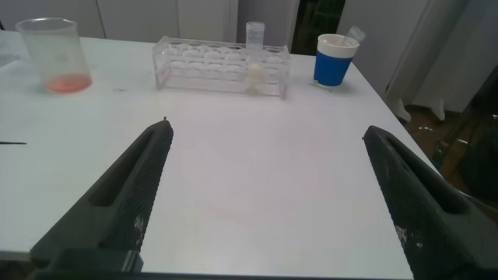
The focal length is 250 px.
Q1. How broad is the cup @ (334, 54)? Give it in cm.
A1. Maybe 6.2 cm.

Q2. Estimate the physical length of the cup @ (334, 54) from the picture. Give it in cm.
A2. It's 10.4 cm long.

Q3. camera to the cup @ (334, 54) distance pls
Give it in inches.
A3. 18.2 in.

